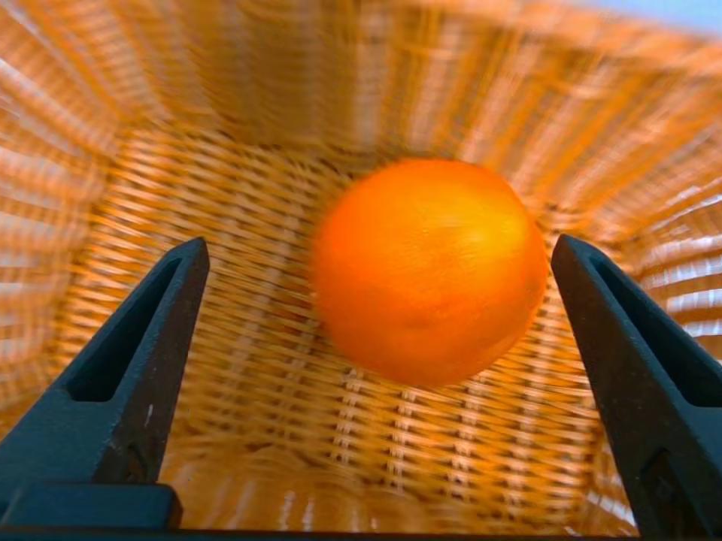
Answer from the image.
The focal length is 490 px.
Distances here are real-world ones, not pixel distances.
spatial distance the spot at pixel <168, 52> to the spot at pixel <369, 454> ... 6.7 inches.
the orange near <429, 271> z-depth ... 5.1 inches.
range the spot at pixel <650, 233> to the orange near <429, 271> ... 4.6 inches.
